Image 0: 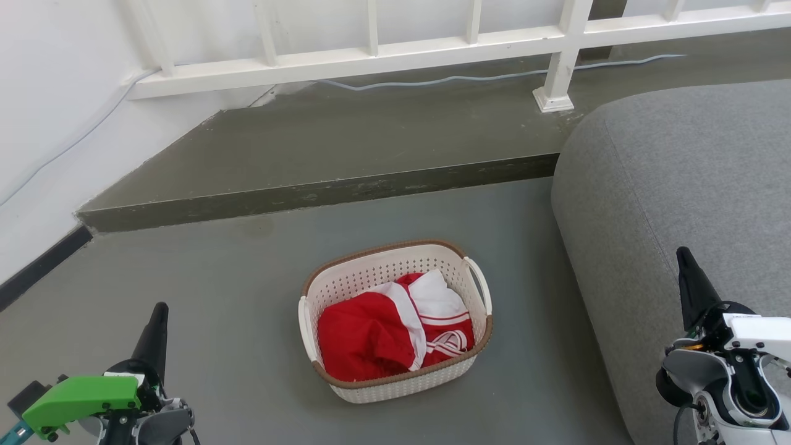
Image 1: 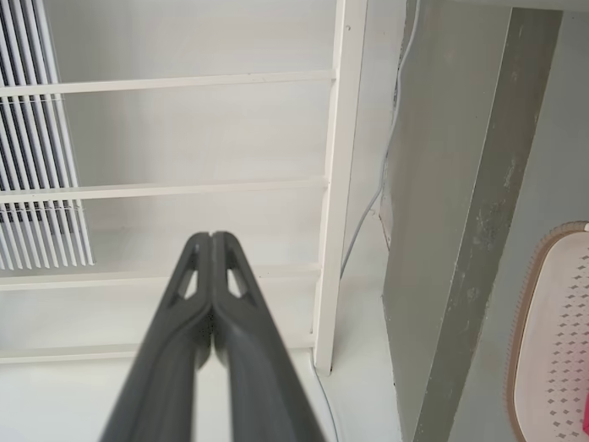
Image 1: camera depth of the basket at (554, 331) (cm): 52.6
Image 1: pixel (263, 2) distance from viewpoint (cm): 88.0
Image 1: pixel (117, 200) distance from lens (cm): 97.3
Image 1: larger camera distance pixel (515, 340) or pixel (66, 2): pixel (66, 2)
